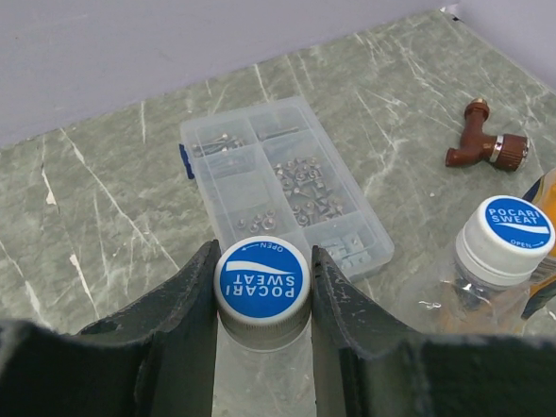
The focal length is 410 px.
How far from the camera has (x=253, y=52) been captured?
51.5 centimetres

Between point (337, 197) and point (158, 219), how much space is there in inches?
6.70

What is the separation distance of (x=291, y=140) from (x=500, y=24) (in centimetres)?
43.9

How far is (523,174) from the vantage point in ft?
1.47

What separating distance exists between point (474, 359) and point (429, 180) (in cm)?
43.0

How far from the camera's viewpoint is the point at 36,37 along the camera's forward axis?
0.38 m

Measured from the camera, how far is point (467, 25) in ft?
2.13

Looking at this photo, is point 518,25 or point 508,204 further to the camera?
point 518,25

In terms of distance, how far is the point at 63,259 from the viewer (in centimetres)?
36.2

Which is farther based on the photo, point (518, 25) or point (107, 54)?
point (518, 25)

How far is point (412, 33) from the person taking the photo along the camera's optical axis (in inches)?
23.13

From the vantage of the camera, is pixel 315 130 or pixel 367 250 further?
pixel 315 130

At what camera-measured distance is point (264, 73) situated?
51.9 cm

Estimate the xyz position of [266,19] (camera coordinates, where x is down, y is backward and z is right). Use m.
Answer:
(-0.228, -0.489, -0.013)

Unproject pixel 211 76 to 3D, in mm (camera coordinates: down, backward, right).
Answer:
(-164, -508, -82)

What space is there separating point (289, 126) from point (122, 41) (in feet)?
0.64

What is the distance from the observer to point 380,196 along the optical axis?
0.42 metres

